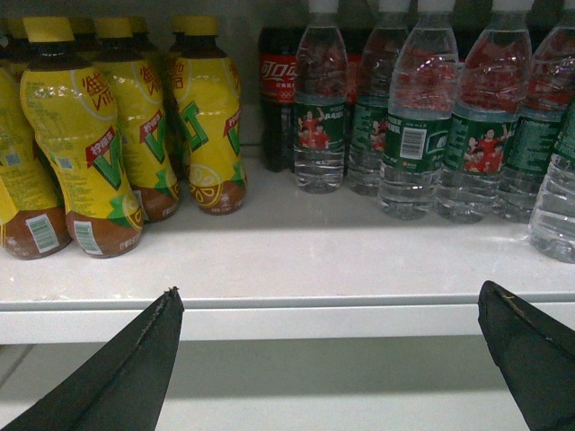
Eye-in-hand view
- jaw tip to the yellow tea bottles distance (centimeters): 27.3
